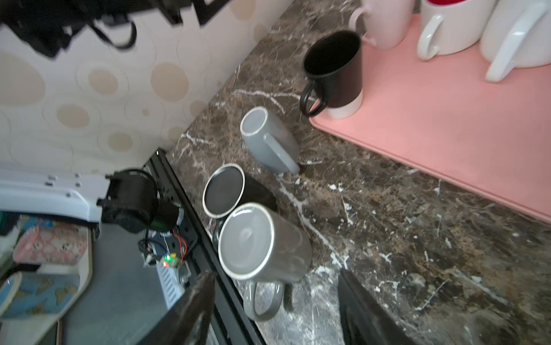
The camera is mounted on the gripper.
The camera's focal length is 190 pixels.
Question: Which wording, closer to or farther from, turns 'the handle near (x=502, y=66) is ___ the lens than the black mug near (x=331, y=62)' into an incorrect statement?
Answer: farther from

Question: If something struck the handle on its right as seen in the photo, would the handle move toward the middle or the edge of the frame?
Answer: the middle

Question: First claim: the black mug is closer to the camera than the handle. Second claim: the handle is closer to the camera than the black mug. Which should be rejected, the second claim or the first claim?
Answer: the first claim

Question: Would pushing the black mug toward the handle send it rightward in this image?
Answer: yes

